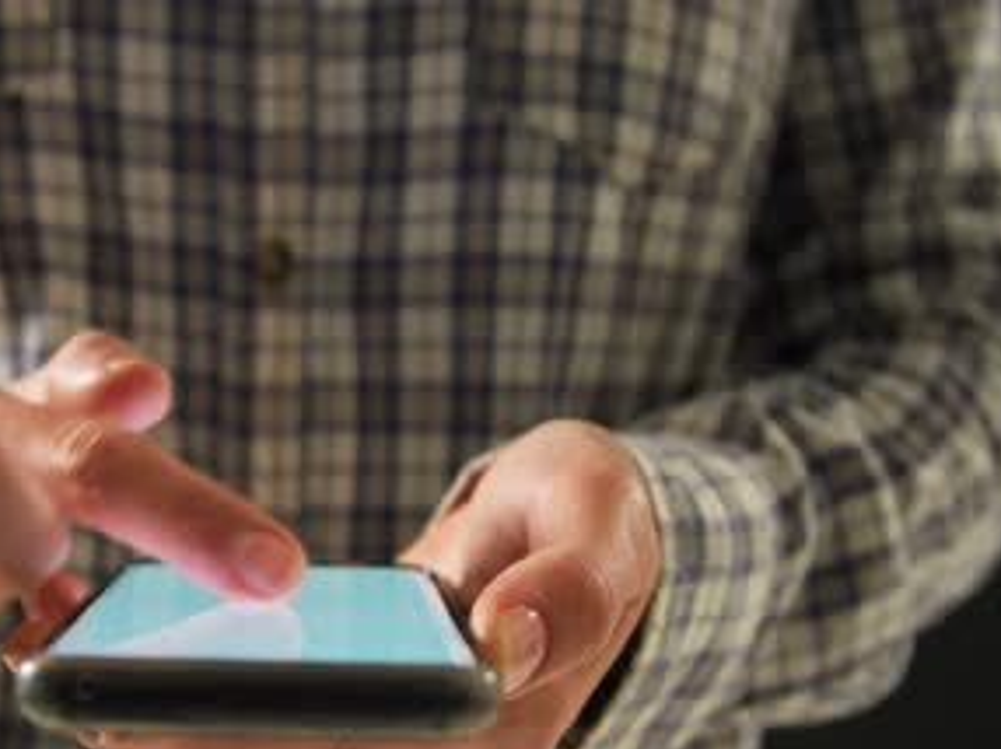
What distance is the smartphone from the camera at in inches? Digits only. 14.7
